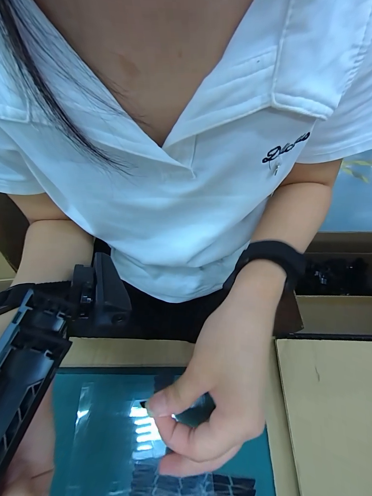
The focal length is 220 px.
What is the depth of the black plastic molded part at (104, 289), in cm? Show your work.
Edge pixels: (98, 252), (98, 330)
Real size: about 6.5 cm
Size in pixels = 330 - 252 = 78 px
Distance = focal length * real size / size in pixels = 220 * 6.5 / 78 = 18.3 cm
